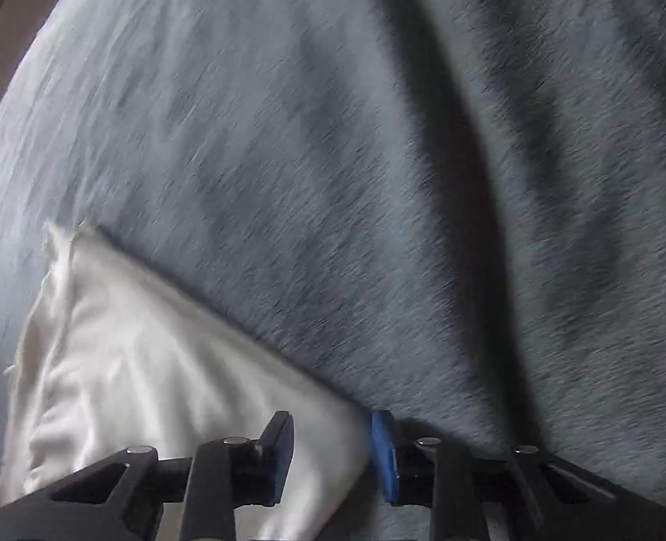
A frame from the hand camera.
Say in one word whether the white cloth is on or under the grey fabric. On
What's the range from the camera to point 225,225, in centimetres? 22.7
Between point 46,9 and the white garment near 149,373, how far is it, in centimetres? 163.5
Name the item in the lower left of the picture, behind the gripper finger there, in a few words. A piece of white cloth
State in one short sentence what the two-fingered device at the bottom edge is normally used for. It is used for grasping and holding objects.
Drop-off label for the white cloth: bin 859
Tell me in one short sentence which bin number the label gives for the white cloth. The label says the white cloth goes in bin 859.
Of point 303,260 and point 375,493, which lies nearer to the camera? point 375,493
Estimate how far from the lens the white garment near 149,373 is. Report lengths in centimetres. 21.0
